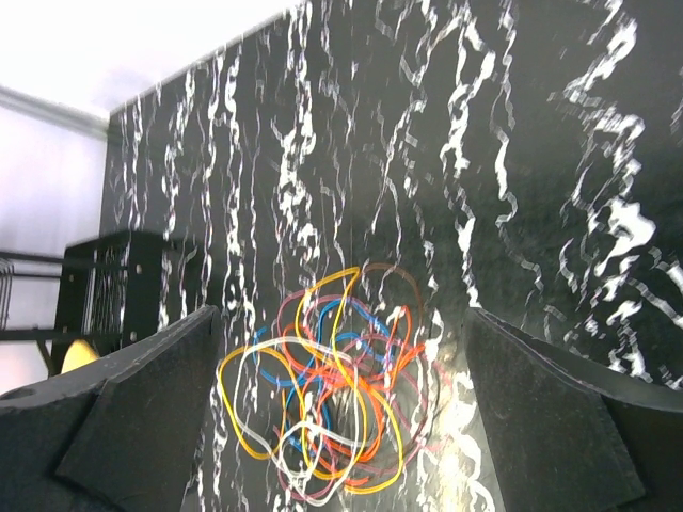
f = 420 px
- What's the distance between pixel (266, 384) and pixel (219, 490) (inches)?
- 6.3 inches
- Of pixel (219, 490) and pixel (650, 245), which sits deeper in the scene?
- pixel (219, 490)
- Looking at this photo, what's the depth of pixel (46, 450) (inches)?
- 2.4 inches
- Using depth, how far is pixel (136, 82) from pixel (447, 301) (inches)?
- 26.7 inches
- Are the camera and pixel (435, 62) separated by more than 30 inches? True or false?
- false
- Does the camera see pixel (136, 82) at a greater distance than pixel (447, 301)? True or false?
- true
